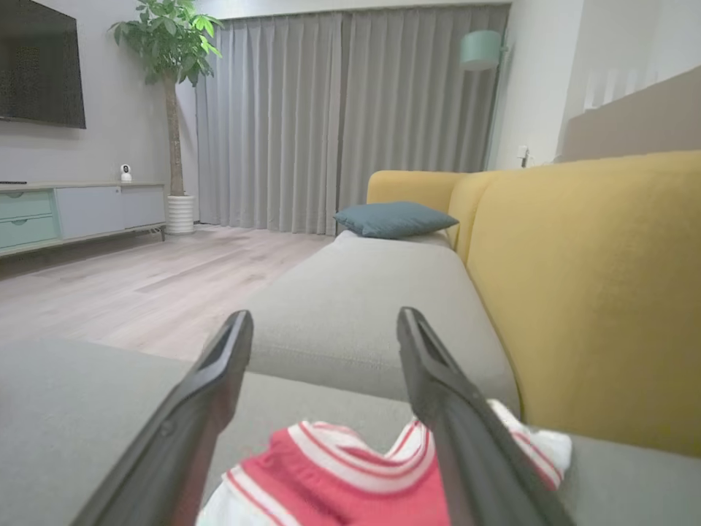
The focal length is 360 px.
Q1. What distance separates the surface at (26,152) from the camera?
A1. 2164 millimeters

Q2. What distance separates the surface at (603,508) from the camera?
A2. 278 millimeters

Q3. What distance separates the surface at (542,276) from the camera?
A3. 612 millimeters

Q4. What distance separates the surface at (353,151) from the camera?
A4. 3696 millimeters

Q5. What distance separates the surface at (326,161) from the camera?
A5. 3747 millimeters

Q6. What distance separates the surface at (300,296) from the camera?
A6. 773 millimeters

